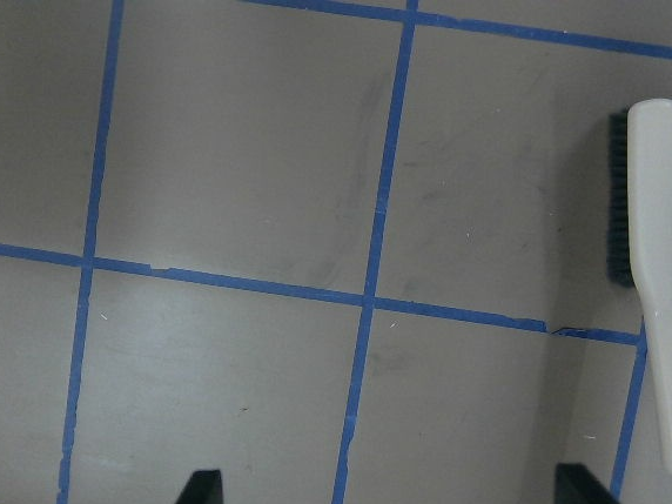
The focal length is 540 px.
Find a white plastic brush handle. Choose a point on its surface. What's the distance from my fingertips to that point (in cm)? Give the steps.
Where the fingertips would meet: pixel (386, 482), depth ≈ 16.0 cm
White plastic brush handle: pixel (654, 120), depth ≈ 40.3 cm
Forward = object depth - fingertip depth = 40.3 - 16.0 = 24.3 cm
Right of the fingertips ≈ 21.6 cm
Down from the fingertips ≈ -17.8 cm
Straight-line distance = √(forward² + right² + down²) = √(24.3² + 21.6² + (-17.8)²) = 37.1 cm
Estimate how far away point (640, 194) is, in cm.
40.6
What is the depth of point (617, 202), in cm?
45.6
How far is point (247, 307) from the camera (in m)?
0.471
